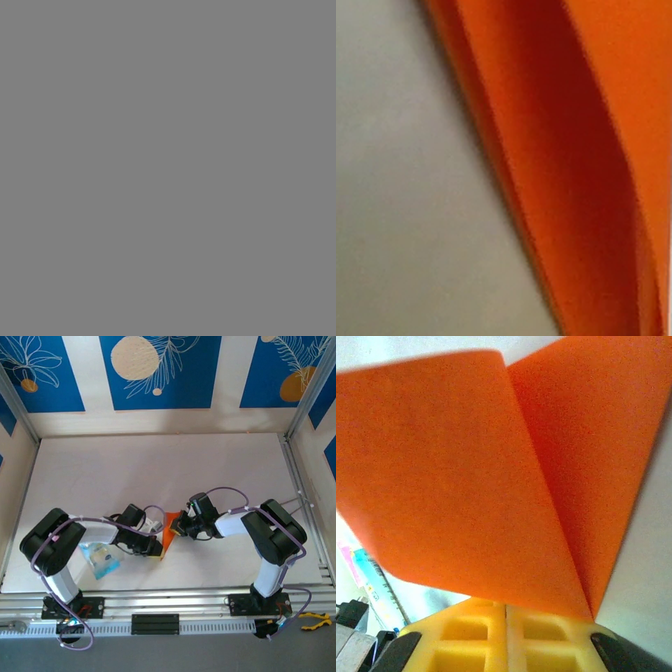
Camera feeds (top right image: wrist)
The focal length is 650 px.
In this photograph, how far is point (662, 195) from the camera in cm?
7.9

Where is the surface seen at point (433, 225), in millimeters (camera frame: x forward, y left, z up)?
(69, 7, -6)

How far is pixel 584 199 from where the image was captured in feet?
0.250

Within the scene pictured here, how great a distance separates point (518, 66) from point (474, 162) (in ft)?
0.038

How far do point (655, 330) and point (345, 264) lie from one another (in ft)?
0.145

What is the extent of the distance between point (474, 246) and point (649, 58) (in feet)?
0.093

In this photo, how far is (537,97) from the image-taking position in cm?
6.7

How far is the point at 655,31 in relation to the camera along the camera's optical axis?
2.74 inches

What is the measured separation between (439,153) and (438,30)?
0.040ft

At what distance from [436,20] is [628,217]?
0.036 m

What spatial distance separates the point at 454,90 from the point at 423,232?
0.048 ft

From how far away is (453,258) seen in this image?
7.1 cm

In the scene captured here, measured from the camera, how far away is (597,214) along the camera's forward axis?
78mm

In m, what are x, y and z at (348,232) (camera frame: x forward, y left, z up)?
(0.063, 0.014, -0.006)

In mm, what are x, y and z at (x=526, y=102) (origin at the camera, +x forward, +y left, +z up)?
(67, -2, 7)

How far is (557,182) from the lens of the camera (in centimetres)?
7.3

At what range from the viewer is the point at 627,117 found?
0.071 meters

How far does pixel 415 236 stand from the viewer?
0.068m
